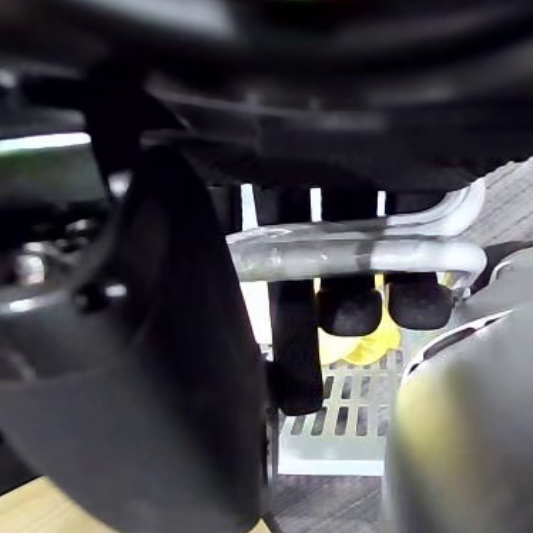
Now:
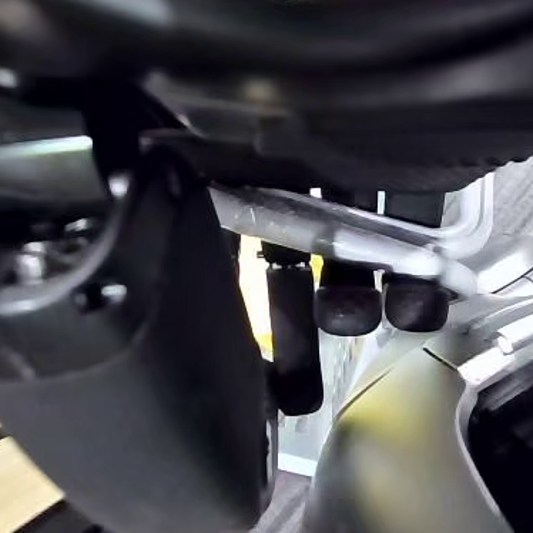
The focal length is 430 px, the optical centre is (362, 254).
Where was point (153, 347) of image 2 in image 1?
on the gripper
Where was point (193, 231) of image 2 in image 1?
on the gripper
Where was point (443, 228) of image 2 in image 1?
moved
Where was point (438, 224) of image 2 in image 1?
moved
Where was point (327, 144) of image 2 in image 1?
on the gripper
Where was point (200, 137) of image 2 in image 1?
on the gripper
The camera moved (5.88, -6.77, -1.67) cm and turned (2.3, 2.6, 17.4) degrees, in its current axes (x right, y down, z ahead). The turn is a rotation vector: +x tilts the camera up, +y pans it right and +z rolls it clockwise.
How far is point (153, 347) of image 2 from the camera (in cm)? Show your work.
In image 1: it moves with the camera, so can't triangulate
Depth by eye ≈ 5.5 cm
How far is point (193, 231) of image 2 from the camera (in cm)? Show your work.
In image 1: it moves with the camera, so can't triangulate
Depth by eye ≈ 6.2 cm
